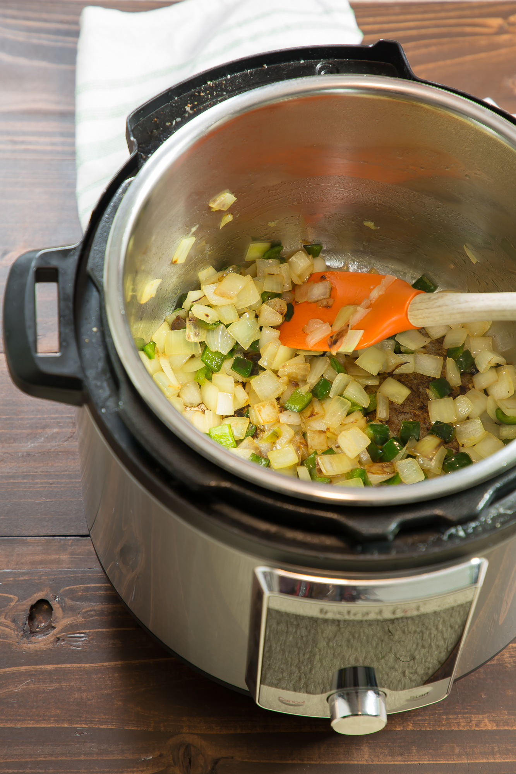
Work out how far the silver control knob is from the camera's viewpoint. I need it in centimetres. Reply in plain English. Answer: 49.4 centimetres.
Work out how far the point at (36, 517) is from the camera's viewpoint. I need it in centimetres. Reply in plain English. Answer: 62.5 centimetres.
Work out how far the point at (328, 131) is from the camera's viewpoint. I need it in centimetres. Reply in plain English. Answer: 59.3 centimetres.
